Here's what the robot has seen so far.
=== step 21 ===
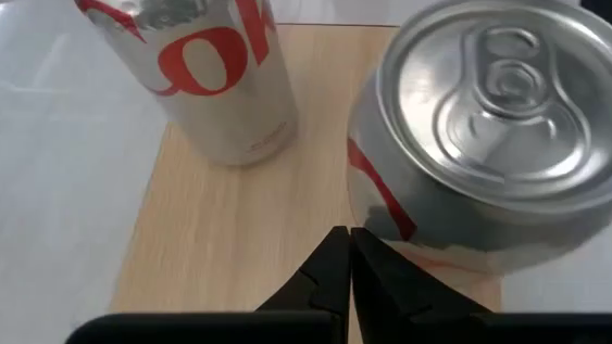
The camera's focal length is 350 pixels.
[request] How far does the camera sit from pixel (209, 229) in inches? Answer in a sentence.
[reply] The z-distance from the camera to pixel (209, 229) is 8.1 inches.
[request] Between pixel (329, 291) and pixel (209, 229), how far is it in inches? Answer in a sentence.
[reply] distance from pixel (209, 229) to pixel (329, 291) is roughly 6.1 inches
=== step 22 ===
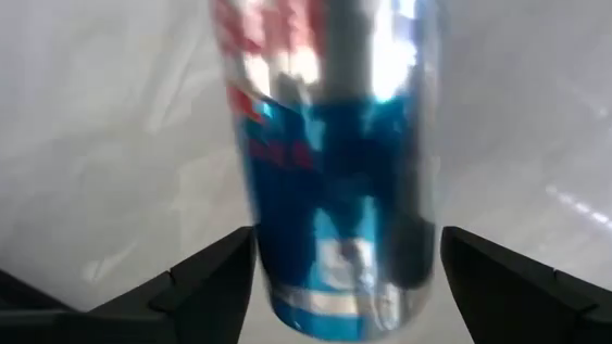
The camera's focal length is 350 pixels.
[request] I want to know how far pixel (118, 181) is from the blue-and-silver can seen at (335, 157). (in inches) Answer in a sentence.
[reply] From pixel (118, 181) to the blue-and-silver can seen at (335, 157) it is 4.0 inches.
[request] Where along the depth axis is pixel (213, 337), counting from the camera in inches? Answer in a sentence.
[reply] The range from the camera to pixel (213, 337) is 2.9 inches.
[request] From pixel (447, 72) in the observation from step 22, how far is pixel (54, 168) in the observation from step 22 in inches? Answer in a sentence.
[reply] The distance of pixel (447, 72) in the observation from step 22 from pixel (54, 168) in the observation from step 22 is about 6.2 inches.
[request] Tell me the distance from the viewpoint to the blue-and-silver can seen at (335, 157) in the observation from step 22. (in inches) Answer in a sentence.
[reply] The range from the camera to the blue-and-silver can seen at (335, 157) in the observation from step 22 is 3.5 inches.
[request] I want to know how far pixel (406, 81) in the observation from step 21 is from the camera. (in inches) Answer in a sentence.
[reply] The distance between the lens and pixel (406, 81) in the observation from step 21 is 3.9 inches.
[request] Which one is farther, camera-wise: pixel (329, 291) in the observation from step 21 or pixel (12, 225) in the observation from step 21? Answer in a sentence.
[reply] For pixel (329, 291) in the observation from step 21 versus pixel (12, 225) in the observation from step 21, the deeper object is pixel (12, 225) in the observation from step 21.
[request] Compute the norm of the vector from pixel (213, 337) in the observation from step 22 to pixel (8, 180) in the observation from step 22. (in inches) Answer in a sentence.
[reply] The distance of pixel (213, 337) in the observation from step 22 from pixel (8, 180) in the observation from step 22 is about 5.1 inches.
